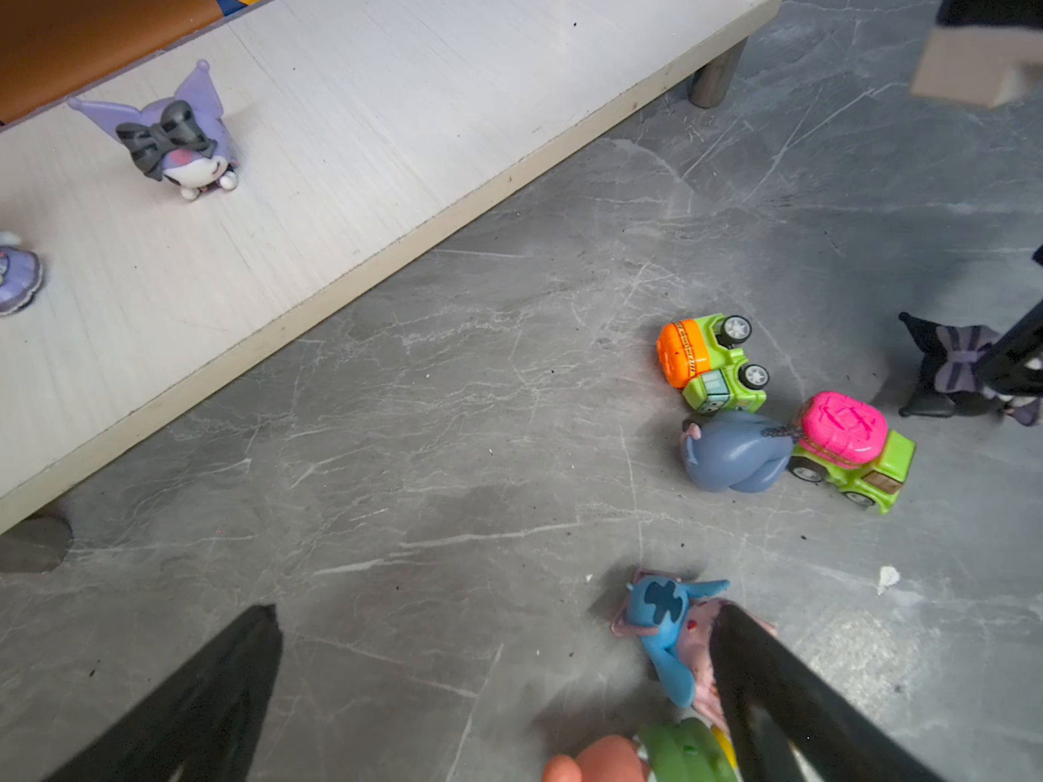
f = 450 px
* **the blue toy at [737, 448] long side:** 46 mm
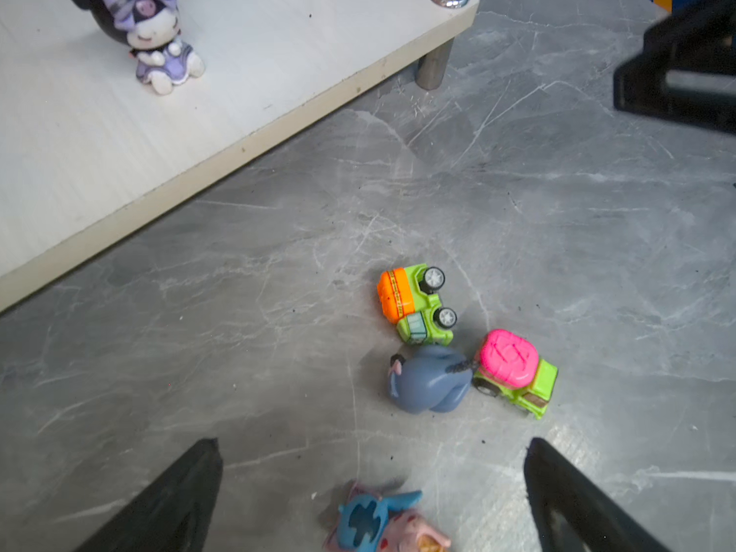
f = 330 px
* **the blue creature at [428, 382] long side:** 46 mm
